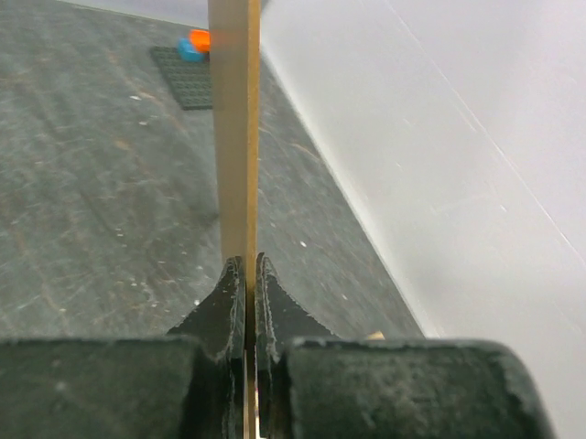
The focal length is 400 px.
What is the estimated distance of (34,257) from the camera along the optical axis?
36.6 cm

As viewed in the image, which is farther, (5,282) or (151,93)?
(151,93)

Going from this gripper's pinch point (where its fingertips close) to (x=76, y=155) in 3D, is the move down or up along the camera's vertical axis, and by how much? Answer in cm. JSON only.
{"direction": "up", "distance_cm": 9.5}

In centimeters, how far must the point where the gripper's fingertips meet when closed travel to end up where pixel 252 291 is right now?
4.2

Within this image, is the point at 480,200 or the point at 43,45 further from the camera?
the point at 480,200

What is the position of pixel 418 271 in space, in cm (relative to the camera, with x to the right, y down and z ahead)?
(20.6, 8.6, 67.4)

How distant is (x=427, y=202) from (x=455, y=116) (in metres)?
0.135

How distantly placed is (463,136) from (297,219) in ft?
0.891

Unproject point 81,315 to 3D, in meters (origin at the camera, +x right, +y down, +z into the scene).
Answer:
(-0.206, 0.093, 0.366)

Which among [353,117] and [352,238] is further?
[353,117]

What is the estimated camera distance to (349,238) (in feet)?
2.192

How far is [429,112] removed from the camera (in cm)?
62.9

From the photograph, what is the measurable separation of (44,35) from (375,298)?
61.4 centimetres

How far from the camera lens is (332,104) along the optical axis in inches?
29.45

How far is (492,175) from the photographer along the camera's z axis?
58.2 centimetres

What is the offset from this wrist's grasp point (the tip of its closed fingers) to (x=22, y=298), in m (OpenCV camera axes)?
(-0.235, 0.056, 0.194)

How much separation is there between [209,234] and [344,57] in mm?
425

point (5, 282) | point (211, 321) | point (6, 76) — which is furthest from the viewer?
point (6, 76)

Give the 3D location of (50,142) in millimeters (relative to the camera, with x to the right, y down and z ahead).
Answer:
(-284, -91, 438)

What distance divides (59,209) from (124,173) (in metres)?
0.096

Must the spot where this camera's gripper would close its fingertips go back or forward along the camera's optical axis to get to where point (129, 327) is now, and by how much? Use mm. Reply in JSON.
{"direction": "forward", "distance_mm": 239}

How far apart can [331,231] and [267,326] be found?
0.572 meters

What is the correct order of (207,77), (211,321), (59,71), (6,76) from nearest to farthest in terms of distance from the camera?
(211,321)
(6,76)
(59,71)
(207,77)

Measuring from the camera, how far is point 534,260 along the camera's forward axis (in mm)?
560

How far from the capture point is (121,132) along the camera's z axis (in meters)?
0.506

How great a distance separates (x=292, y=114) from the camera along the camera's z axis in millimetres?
764

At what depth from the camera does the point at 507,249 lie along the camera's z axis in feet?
1.906
